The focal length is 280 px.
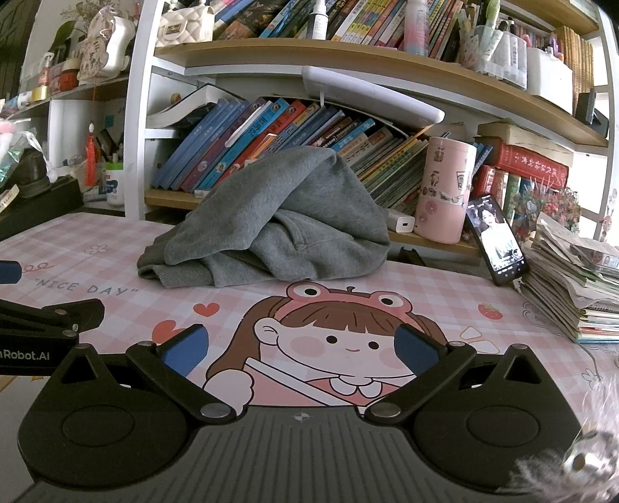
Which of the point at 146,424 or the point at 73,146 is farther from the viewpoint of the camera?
the point at 73,146

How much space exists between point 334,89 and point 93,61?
51.0 cm

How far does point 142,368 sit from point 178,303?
21.3 centimetres

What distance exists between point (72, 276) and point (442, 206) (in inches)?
20.62

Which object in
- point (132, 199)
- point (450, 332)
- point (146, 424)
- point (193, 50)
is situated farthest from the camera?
point (132, 199)

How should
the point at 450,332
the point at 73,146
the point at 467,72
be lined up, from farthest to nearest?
the point at 73,146 → the point at 467,72 → the point at 450,332

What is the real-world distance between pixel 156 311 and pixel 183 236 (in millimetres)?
92

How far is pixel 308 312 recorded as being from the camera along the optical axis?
28.1cm

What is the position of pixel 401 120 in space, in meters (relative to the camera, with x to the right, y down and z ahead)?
(0.167, -0.225, 0.416)

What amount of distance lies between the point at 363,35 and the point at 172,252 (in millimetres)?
474

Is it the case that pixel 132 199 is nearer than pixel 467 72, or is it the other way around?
pixel 467 72

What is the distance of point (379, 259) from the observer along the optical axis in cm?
35.4

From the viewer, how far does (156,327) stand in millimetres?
224

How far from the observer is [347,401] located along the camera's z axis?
179 mm

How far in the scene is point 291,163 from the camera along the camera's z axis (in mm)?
346

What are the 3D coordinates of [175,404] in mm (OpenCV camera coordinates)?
(-29, 34, 57)

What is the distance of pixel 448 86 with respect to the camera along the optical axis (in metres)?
0.404

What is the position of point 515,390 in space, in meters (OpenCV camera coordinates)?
(0.053, 0.032, 0.050)

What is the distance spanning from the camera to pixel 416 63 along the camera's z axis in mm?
344

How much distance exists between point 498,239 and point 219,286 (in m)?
0.444

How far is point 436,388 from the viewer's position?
6.2 cm

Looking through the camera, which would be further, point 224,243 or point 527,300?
point 527,300

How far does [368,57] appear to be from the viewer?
0.367 meters
